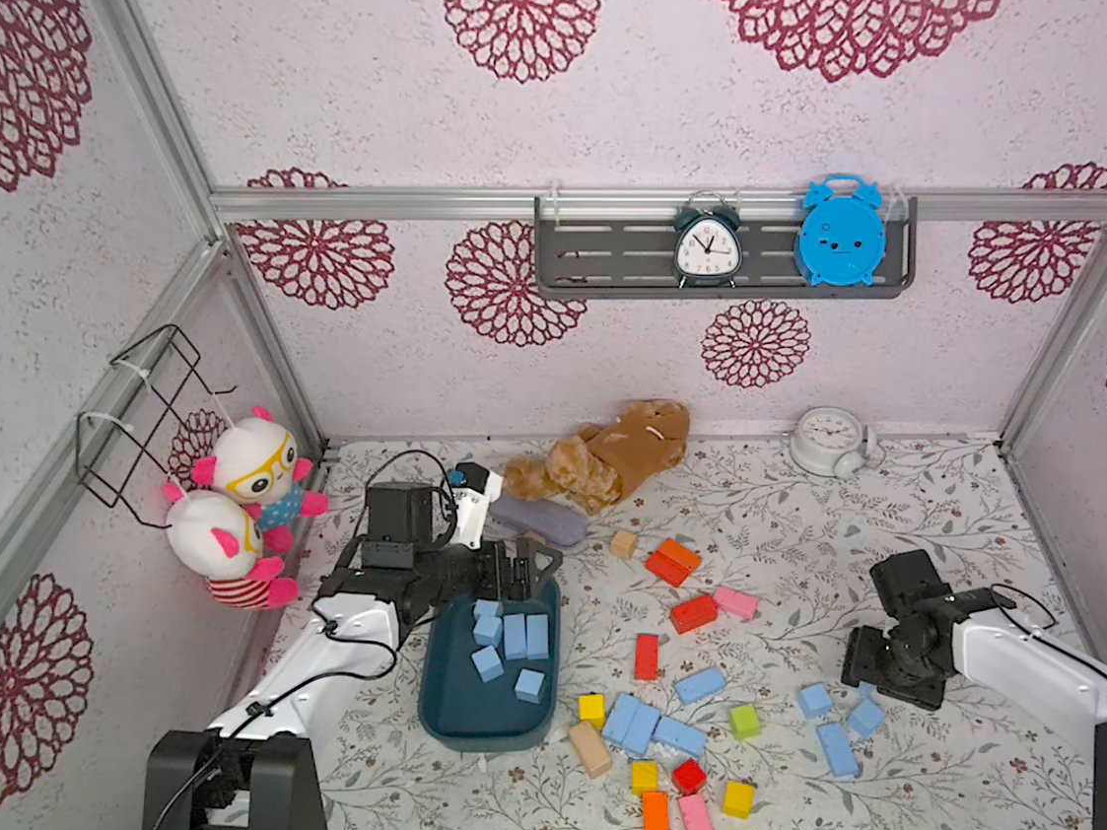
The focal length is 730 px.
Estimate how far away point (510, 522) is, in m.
1.089
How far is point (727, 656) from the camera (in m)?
0.984
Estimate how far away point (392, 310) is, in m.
1.083
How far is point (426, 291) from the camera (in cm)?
106.5
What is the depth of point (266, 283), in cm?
105.0
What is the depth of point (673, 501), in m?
1.166
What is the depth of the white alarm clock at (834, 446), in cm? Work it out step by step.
Edges: (809, 471), (860, 420)
Physical size ~ 12.3 cm
Size in the image = sqrt((860 - 809)**2 + (471 - 420)**2) = 72 px
Distance = focal length * physical size / size in the image = 730 * 12.3 / 72 = 124.7 cm
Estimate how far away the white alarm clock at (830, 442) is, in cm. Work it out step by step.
Edges: (801, 413), (860, 472)
Physical size ~ 14.0 cm
Size in the image = sqrt((860 - 801)**2 + (472 - 413)**2) = 83 px
Distance = focal length * physical size / size in the image = 730 * 14.0 / 83 = 123.1 cm
